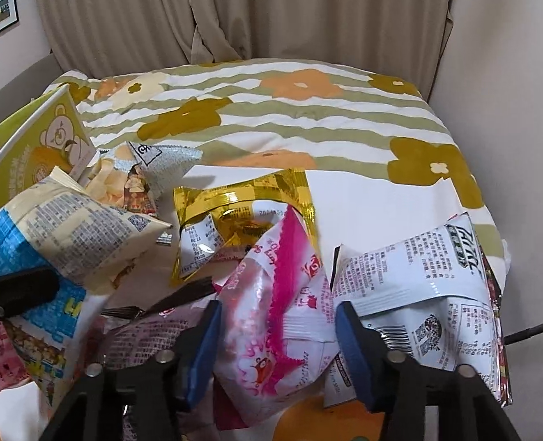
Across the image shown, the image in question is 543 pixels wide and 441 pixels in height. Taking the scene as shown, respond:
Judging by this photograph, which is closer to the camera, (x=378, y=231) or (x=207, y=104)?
(x=378, y=231)

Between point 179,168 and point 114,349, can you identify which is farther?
point 179,168

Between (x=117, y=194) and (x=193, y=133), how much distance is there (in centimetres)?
52.1

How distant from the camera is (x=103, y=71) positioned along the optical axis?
1077 millimetres

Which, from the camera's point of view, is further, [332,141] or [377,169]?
[332,141]

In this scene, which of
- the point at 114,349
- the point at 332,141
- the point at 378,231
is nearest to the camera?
the point at 114,349

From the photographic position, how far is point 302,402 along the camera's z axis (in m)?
0.12

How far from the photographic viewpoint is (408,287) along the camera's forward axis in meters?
0.10

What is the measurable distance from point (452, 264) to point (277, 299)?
3.31 inches

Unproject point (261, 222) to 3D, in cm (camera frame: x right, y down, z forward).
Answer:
(-0.6, 0.1, 15.7)

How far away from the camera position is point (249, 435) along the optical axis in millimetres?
112

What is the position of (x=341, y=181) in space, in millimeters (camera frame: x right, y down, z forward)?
(68, -39, 238)

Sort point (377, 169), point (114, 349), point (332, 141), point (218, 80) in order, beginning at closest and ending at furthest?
point (114, 349) → point (377, 169) → point (332, 141) → point (218, 80)

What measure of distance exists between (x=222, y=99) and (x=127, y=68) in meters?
0.97

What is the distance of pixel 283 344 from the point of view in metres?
0.10

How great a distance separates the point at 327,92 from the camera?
2.500ft

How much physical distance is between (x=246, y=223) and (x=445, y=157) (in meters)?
0.62

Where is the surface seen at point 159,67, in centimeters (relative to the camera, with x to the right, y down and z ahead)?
(-63.6, -89.4, 114.4)

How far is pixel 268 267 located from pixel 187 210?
0.09 meters

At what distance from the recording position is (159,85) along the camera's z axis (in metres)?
0.87

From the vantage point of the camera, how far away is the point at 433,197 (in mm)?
217

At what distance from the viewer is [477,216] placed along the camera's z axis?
40.2 centimetres

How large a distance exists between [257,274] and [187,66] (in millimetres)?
1192
